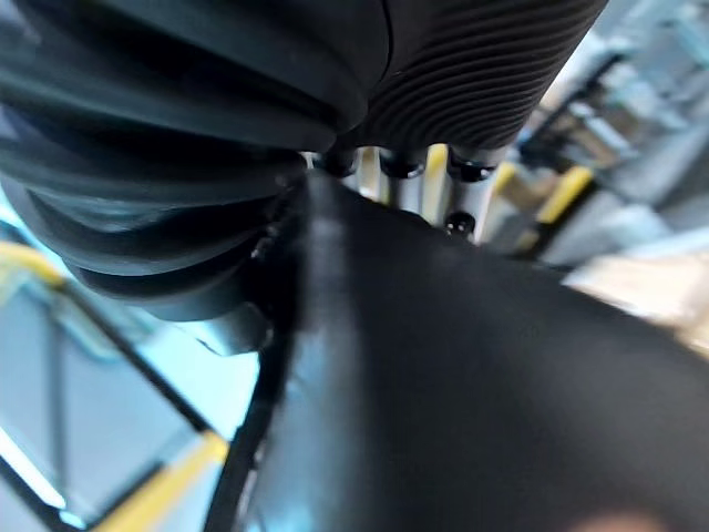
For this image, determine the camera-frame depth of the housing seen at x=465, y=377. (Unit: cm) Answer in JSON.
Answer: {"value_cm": 6.6}
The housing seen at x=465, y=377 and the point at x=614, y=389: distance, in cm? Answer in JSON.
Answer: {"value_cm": 3.2}
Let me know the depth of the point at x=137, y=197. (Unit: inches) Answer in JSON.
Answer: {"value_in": 1.9}
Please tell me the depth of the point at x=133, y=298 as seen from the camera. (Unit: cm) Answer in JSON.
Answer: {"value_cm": 6.8}
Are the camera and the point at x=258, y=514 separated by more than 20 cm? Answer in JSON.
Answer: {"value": false}
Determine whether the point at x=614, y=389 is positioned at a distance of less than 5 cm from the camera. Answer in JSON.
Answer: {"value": false}
